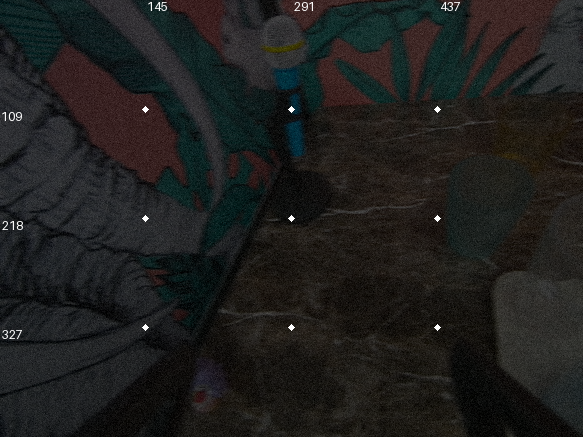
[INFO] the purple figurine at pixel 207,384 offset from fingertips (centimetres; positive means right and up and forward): [-12.5, -21.6, 11.9]
